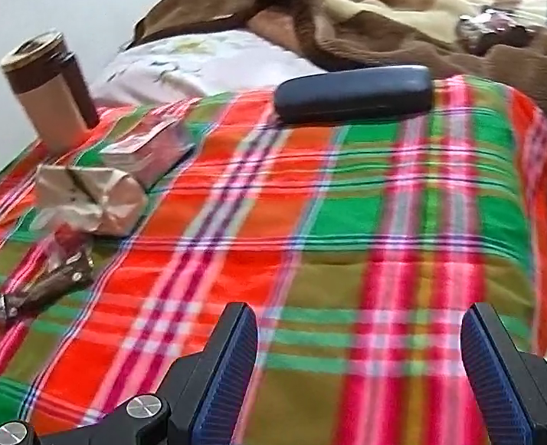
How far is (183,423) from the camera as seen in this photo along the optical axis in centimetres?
7.8

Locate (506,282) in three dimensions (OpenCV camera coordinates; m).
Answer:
(0.121, 0.033, 0.225)

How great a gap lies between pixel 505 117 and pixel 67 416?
1.293 feet

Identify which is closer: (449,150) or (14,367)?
(14,367)

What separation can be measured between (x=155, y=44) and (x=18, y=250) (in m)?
0.615

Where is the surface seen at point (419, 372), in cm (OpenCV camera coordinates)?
(6.4, 6.9, 19.9)

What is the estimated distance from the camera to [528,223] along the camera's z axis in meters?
0.278

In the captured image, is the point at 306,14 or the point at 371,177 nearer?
the point at 371,177

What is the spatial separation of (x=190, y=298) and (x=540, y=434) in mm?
235

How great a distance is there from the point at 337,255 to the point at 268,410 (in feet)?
0.335

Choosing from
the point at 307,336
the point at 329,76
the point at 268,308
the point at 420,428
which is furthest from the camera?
the point at 329,76

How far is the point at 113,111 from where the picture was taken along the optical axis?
58.7 cm

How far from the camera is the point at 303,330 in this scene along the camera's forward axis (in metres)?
0.239

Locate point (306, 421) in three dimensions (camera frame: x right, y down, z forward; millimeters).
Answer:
(12, 89, 199)

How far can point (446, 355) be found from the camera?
200 mm

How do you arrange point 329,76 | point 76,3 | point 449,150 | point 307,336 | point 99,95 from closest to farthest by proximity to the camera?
point 307,336, point 449,150, point 329,76, point 99,95, point 76,3

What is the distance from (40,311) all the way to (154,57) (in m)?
0.614

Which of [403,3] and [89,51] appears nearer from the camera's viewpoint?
[403,3]

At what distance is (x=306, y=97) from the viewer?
0.409 m

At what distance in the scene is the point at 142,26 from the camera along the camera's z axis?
0.997 metres

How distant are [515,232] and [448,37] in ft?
1.765

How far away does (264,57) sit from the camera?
78.5cm

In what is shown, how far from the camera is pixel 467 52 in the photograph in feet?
2.134
